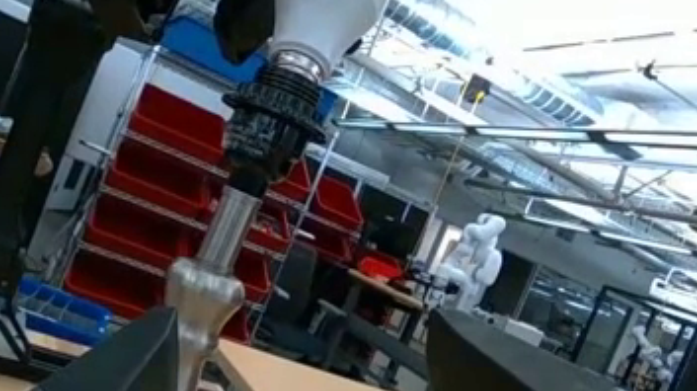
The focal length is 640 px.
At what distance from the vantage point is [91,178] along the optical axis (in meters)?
3.404

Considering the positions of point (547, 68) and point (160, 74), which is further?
point (547, 68)

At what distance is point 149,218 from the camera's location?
3.420 meters

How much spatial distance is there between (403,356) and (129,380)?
3.683 m

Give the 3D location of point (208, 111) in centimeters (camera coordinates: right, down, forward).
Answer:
(-79.6, -47.3, 354.3)

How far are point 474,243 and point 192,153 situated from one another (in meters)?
1.591

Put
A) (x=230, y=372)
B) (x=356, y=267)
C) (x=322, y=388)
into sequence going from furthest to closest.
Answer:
1. (x=356, y=267)
2. (x=322, y=388)
3. (x=230, y=372)

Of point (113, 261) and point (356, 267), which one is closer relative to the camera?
point (113, 261)

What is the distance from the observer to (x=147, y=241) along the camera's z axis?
340.2cm

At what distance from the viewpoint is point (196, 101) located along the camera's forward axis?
3.675 m

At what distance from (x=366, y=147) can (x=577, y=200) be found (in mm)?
1924

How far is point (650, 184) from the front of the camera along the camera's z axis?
19.142 feet

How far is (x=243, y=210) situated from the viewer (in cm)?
30.2

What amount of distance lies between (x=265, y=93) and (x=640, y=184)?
6.194 metres

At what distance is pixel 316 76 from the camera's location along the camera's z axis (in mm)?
314

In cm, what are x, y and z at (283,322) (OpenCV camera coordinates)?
(-42.5, 81.2, 404.2)

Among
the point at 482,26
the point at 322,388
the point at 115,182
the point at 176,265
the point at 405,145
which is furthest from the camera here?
the point at 405,145

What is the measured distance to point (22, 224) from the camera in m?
0.651

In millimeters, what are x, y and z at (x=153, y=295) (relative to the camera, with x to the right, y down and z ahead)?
(-1103, 561, 3462)

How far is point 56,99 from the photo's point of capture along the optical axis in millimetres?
642

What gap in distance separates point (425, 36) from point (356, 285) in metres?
1.971

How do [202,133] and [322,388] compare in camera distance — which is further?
[202,133]

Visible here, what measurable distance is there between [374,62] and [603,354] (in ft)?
12.054
